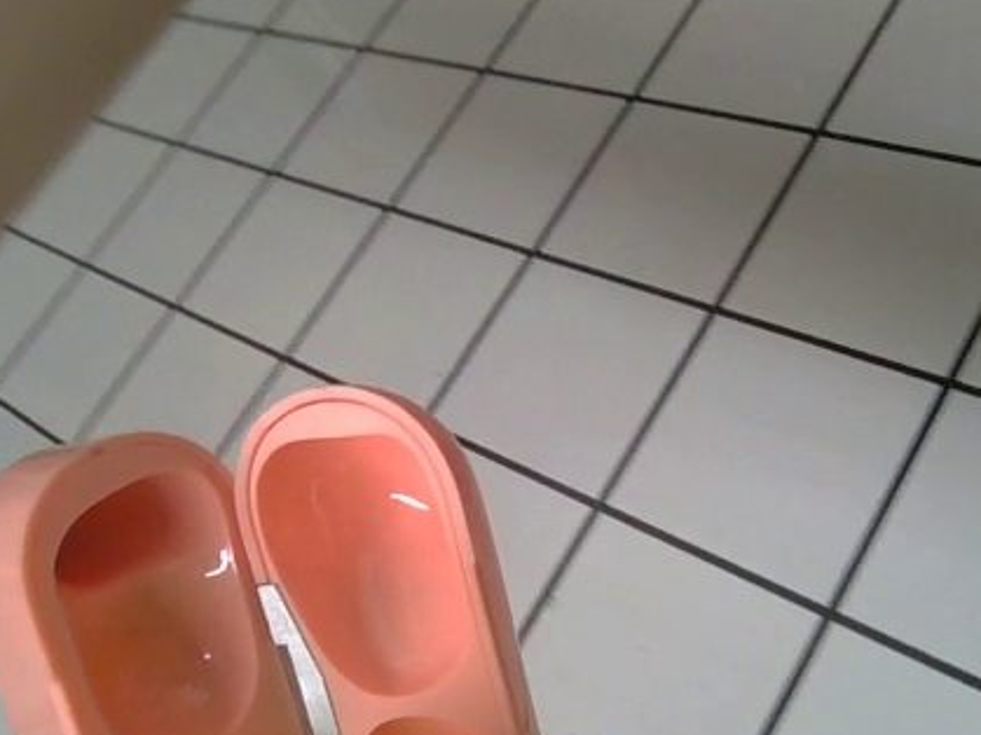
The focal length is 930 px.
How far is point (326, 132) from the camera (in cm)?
55.3
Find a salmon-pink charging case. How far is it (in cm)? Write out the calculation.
Position in the image: (120, 558)
Opposite edges: (16, 728), (494, 557)
Size in the image = sqrt((494 - 16)^2 + (728 - 557)^2) = 508 px
True size ≈ 4.5 cm
Distance from the camera = focal length * true size / size in the image = 930 * 4.5 / 508 = 8.2 cm
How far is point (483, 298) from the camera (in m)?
0.451
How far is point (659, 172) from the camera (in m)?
0.443
